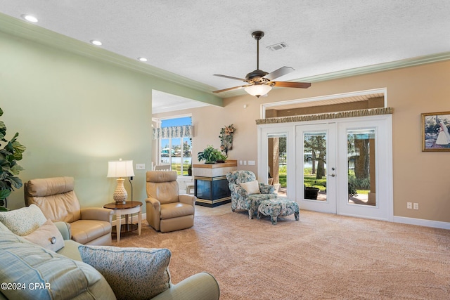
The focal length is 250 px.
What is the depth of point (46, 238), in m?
2.180
